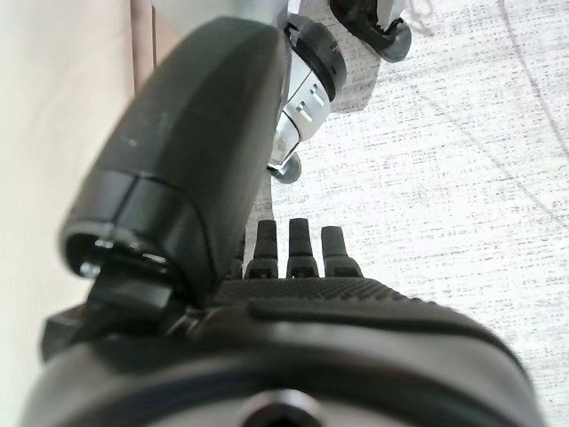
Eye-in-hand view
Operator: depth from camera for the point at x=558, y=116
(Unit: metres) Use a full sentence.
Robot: The point at x=558, y=116 appears at a camera distance of 0.478 m.
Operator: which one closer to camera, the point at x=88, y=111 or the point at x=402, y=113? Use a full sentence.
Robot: Of the point at x=88, y=111 and the point at x=402, y=113, nearest the camera position is the point at x=88, y=111.
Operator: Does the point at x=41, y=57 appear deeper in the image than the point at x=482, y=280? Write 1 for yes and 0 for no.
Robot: 0
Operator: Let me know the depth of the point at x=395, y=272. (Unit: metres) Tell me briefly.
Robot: The point at x=395, y=272 sits 0.533 m from the camera.
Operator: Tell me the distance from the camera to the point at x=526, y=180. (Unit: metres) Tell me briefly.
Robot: The depth of the point at x=526, y=180 is 0.491 m.
